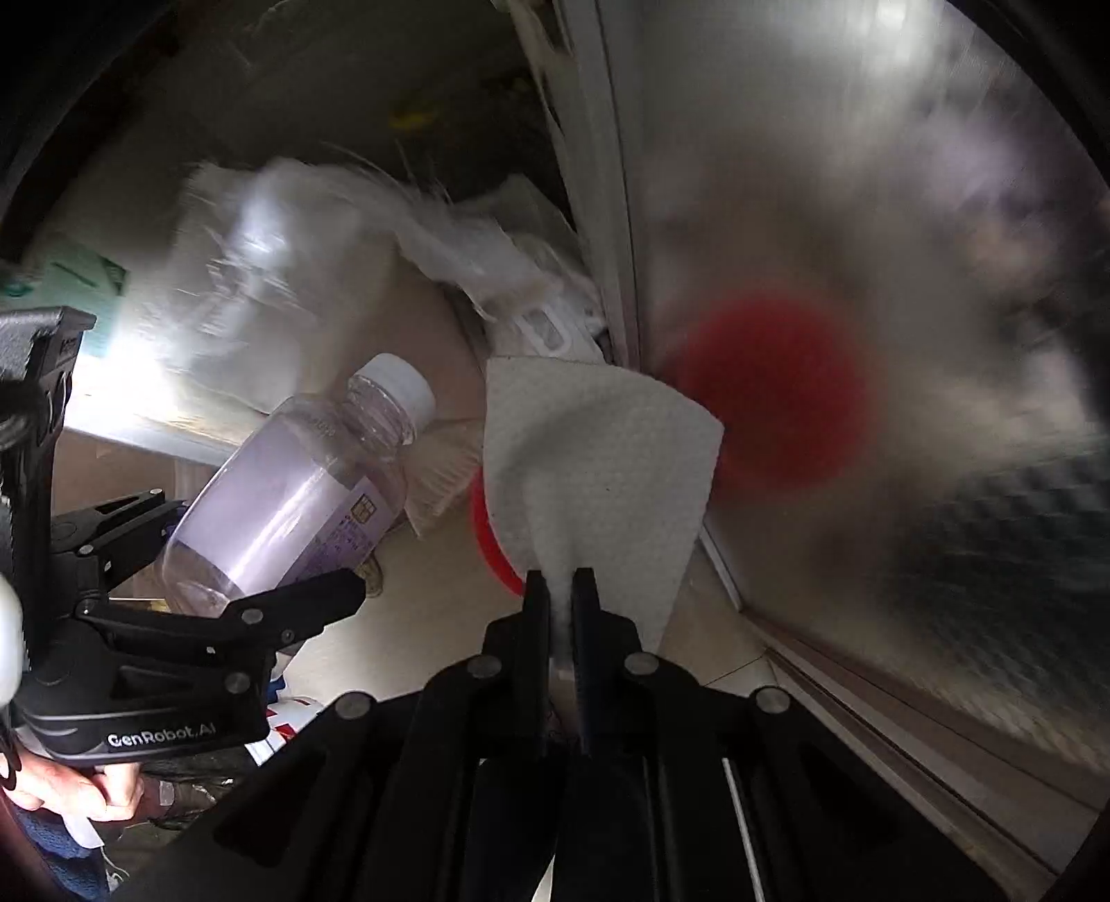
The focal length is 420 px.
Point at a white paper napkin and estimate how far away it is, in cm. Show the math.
Location: (597, 472)
Opposite edges: (485, 502), (704, 511)
Size in the image = sqrt((704 - 485)^2 + (511 - 502)^2) = 219 px
Real size ≈ 5.9 cm
Depth = focal length * real size / size in the image = 420 * 5.9 / 219 = 11.3 cm
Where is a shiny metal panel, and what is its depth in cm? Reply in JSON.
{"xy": [902, 347], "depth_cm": 8.6}
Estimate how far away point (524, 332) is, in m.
0.409
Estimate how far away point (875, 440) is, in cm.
12.4
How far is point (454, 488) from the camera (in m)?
0.534
